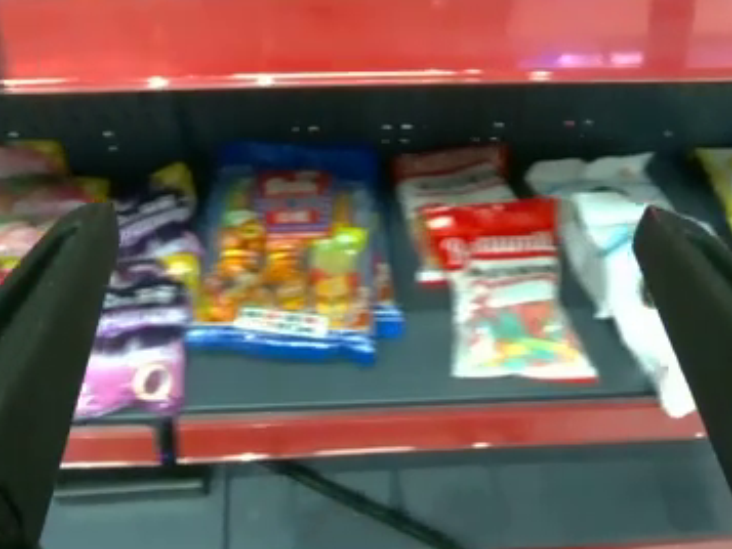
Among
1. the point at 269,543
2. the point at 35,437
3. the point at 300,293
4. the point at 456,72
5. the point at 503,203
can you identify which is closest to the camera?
the point at 35,437

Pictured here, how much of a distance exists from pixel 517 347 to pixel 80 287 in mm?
516

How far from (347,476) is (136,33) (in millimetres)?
754

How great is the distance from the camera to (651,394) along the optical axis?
0.591 m

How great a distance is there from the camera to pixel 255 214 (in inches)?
24.44

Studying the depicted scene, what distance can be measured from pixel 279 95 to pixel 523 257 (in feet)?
0.905

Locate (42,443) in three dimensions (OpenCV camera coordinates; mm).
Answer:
(-44, 23, 90)

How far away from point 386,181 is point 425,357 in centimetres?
20.4

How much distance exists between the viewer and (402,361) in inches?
23.09

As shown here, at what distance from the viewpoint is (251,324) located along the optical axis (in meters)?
0.560

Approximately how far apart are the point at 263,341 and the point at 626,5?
0.391 metres

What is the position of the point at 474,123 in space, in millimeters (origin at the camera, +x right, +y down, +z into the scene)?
(111, -155, 694)

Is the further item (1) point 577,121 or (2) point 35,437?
(1) point 577,121

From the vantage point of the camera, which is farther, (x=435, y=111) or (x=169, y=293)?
(x=435, y=111)

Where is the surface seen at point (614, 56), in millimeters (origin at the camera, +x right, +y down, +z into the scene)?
(93, -82, 255)

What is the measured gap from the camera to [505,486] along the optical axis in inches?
35.73

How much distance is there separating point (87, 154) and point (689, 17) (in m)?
0.587

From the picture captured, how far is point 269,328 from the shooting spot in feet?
1.836

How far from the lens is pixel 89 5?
0.750ft

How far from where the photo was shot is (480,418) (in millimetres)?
573

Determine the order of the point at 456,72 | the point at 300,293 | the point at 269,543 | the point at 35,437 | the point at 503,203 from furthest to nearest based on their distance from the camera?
the point at 269,543 → the point at 503,203 → the point at 300,293 → the point at 456,72 → the point at 35,437

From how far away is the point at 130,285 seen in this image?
0.612m

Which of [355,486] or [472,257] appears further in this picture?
[355,486]
